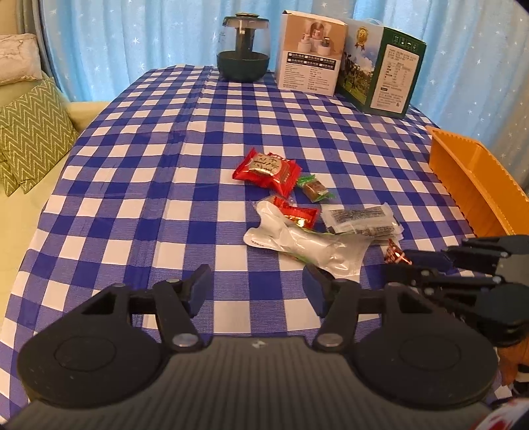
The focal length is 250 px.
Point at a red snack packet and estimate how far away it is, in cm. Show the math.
Location: (268, 170)
Edge pixels: (242, 162), (296, 181)
Size in the image = √((296 − 242)² + (181 − 162)²) = 57 px
Actual size ≈ 6.5 cm
Distance = focal length × actual size ÷ size in the image = 250 × 6.5 ÷ 57 = 28.5 cm
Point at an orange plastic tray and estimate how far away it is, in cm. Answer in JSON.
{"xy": [460, 163], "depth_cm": 26.6}
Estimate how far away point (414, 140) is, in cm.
41.2
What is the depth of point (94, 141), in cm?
31.6
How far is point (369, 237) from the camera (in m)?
0.220
